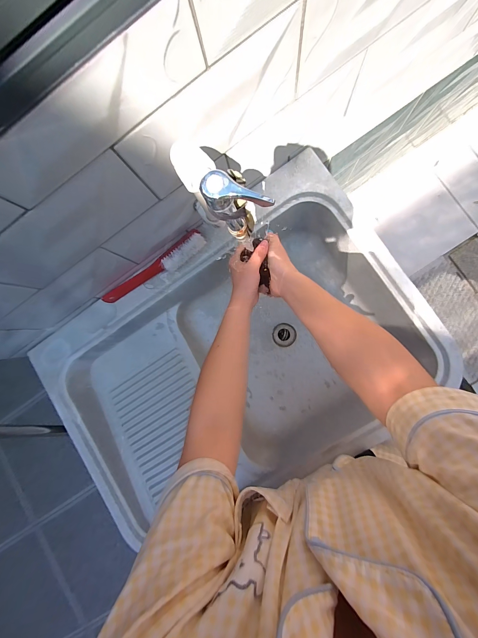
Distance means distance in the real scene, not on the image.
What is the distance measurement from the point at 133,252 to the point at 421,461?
559mm

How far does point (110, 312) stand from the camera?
2.033 ft

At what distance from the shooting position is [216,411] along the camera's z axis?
1.123ft

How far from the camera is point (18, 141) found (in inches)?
9.95

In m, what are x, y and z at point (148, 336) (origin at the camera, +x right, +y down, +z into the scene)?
(-0.248, 0.047, 0.707)

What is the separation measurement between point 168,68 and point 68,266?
0.338 meters

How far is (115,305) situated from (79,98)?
1.441ft

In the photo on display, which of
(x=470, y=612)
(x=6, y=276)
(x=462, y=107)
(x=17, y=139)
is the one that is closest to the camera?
(x=470, y=612)

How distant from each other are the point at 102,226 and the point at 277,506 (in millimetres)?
459

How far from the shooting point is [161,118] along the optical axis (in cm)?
30.4

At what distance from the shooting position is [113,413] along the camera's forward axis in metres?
0.686

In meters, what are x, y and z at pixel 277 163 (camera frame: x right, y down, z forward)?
(0.084, -0.337, 0.559)

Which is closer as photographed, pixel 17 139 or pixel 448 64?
pixel 17 139

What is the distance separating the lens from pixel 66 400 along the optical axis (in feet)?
2.077

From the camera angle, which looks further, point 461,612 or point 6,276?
point 6,276

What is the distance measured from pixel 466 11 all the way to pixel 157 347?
92.2 centimetres

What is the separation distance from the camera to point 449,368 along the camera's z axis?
502mm

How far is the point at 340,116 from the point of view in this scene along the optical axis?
1.729ft

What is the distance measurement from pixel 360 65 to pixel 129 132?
400 mm

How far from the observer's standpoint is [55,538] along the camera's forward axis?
156.9 cm

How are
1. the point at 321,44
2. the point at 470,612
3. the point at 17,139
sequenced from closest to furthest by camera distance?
the point at 470,612, the point at 17,139, the point at 321,44

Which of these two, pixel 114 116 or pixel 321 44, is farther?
pixel 321 44

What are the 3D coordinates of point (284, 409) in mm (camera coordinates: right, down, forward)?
(129, 257, 732)
